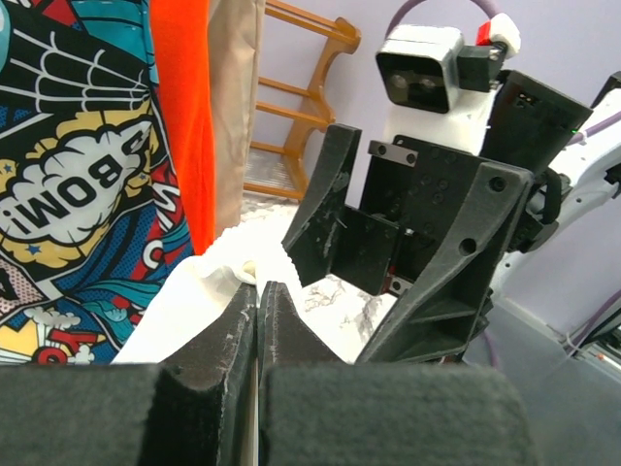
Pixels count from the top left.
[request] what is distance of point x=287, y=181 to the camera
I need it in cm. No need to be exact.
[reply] About 86 centimetres.
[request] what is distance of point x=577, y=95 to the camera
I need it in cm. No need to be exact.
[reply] About 68 centimetres.
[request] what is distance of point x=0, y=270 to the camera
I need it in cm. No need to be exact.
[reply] About 33 centimetres.
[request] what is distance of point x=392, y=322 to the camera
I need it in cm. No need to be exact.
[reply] About 19 centimetres.
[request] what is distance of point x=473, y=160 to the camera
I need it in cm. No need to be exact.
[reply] About 22 centimetres.
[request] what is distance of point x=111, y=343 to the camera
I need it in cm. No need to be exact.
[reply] About 39 centimetres.
